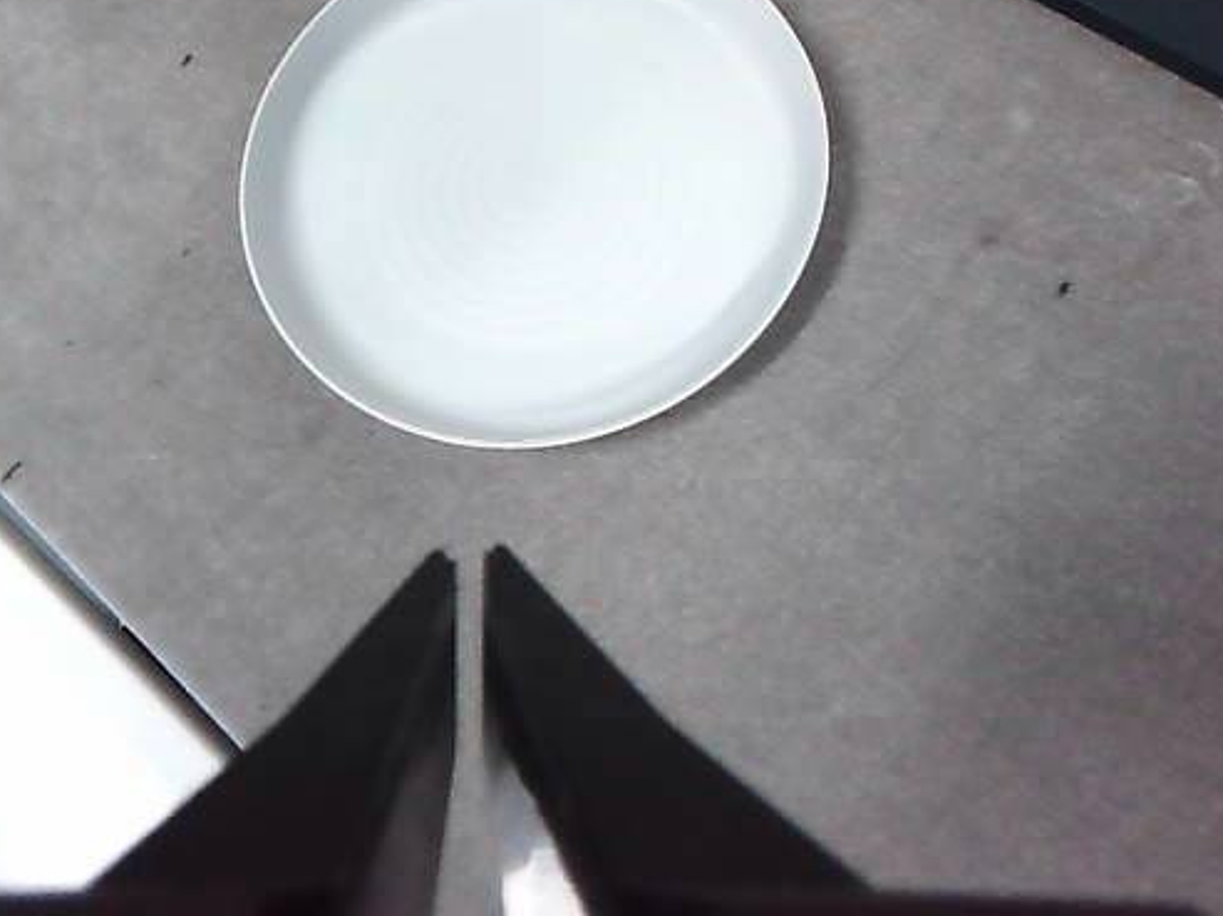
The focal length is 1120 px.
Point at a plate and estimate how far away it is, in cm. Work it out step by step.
Location: (534, 172)
Opposite edges: (241, 178), (824, 178)
Span in the image = 824 − 241 = 583 px
True span ≈ 18.5 cm
Distance from the camera = focal length × true span / span in the image = 1120 × 18.5 / 583 = 35.5 cm
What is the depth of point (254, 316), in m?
0.37
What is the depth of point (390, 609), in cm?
10.6
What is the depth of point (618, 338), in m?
0.34
